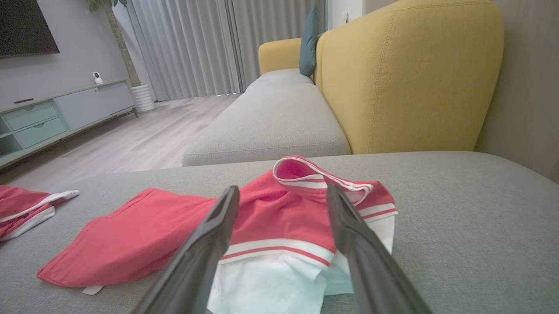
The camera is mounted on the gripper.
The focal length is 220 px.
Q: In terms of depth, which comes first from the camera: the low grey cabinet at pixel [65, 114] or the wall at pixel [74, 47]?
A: The low grey cabinet.
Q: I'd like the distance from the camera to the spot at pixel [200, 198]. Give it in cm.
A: Approx. 35.9 cm.
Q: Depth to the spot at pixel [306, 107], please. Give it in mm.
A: Approx. 931 mm.
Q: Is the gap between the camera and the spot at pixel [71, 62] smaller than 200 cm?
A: No.
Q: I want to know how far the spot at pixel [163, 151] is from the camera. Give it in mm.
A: Approx. 1685 mm.
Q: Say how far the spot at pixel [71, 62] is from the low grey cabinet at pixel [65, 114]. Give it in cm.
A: Approx. 92.2 cm.
